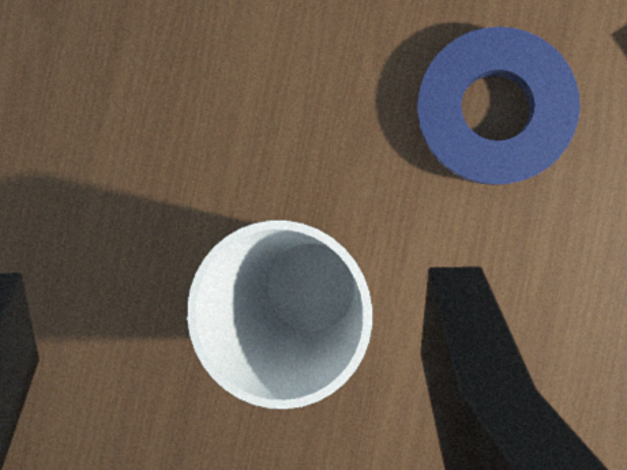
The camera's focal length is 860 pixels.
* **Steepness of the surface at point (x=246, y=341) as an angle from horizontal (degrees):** 84°
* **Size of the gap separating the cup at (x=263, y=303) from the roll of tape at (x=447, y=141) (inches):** 2.3 inches
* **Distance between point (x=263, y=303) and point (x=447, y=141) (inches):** 4.4 inches
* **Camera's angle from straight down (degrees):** 7°
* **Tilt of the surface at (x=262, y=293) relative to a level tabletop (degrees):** 83°
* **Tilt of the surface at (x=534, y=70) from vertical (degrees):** 90°
